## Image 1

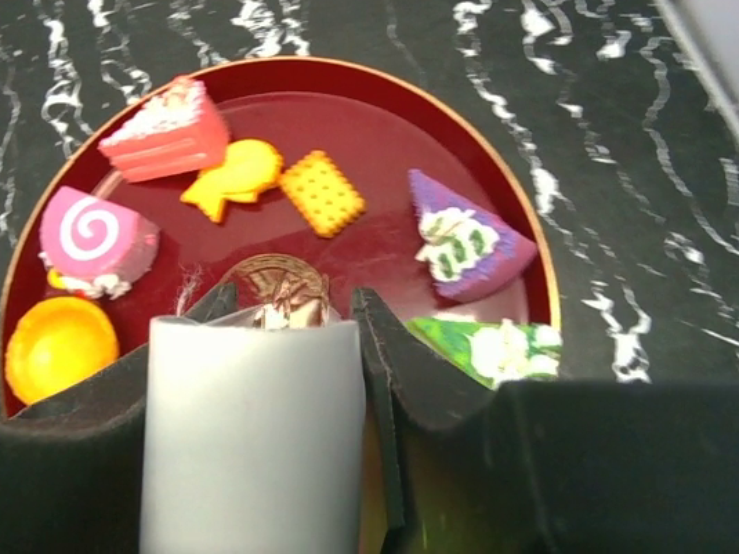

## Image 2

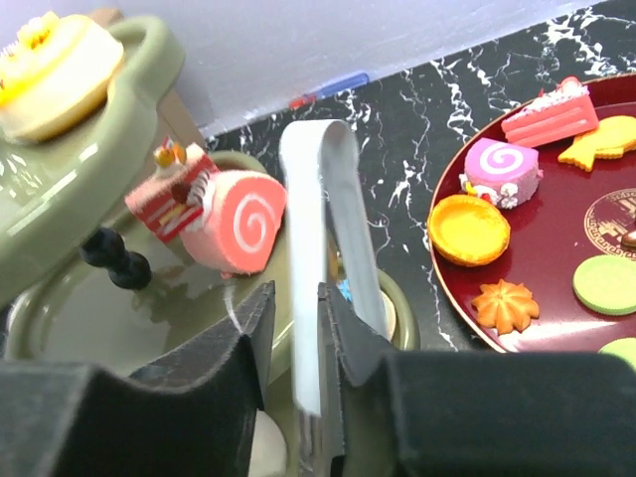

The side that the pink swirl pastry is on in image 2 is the right.
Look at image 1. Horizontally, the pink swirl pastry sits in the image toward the left.
